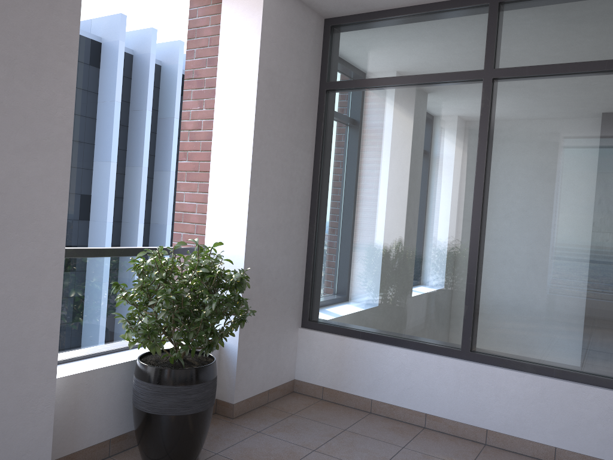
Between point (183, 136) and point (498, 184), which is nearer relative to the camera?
point (498, 184)

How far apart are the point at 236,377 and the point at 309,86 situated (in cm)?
216

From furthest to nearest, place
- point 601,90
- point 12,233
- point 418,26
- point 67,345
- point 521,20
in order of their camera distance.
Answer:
point 418,26 → point 521,20 → point 601,90 → point 67,345 → point 12,233

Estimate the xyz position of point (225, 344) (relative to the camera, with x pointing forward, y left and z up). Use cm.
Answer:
(353, 54, -76)

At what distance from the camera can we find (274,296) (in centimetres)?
380

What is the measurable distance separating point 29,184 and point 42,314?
1.83 feet

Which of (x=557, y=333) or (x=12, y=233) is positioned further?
(x=557, y=333)

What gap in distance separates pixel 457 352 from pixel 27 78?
291 cm

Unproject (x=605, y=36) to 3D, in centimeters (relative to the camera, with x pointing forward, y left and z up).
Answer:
(314, -177, 114)

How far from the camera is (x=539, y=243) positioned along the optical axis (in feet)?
10.8

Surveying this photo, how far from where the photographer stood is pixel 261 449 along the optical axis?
10.1 ft

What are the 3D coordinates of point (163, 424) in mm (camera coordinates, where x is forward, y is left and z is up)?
(2659, 715, -973)

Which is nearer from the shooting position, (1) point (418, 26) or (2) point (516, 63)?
(2) point (516, 63)

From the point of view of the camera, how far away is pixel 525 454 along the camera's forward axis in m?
3.26

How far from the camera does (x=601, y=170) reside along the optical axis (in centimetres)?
314

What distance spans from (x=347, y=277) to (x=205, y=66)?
1.82m

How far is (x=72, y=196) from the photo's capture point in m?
58.9

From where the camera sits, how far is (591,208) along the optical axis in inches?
124

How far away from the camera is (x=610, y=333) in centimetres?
309

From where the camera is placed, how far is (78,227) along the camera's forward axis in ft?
196

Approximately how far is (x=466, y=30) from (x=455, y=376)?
7.55 ft

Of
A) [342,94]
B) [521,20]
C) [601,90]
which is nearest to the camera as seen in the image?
[601,90]

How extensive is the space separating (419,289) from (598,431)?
4.37ft
